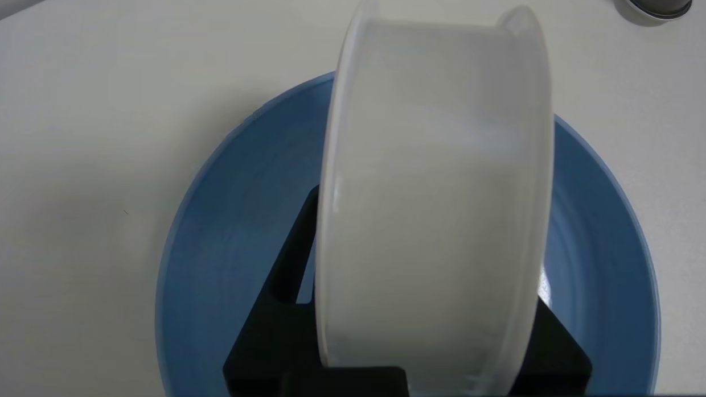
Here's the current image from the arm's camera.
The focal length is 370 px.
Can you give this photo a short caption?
White container held above a dish
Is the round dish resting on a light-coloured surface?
Yes, it is resting on a light-coloured surface.
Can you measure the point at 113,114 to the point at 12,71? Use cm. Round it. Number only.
6
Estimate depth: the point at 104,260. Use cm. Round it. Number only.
18
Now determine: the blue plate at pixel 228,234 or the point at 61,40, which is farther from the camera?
point at 61,40
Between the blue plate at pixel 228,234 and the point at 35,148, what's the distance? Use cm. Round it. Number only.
12
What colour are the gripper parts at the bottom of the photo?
The gripper parts are black.
